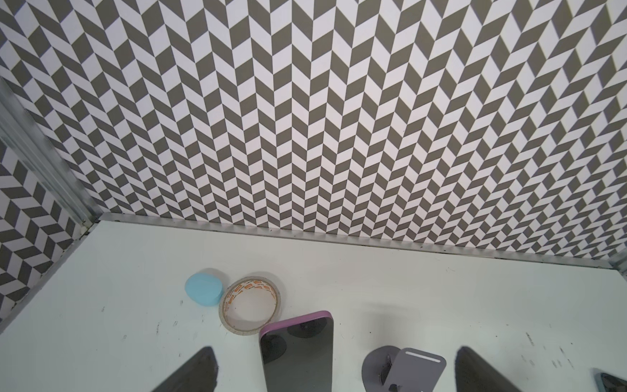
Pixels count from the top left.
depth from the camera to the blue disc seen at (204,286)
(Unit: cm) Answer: Somewhere near 38.4 cm.
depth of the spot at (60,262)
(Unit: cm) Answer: Somewhere near 44.5 cm.
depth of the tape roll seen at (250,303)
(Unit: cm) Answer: Somewhere near 39.1 cm.
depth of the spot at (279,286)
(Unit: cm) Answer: Somewhere near 41.6 cm.
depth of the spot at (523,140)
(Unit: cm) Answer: Somewhere near 36.6 cm.
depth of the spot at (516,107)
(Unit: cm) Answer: Somewhere near 33.9 cm.
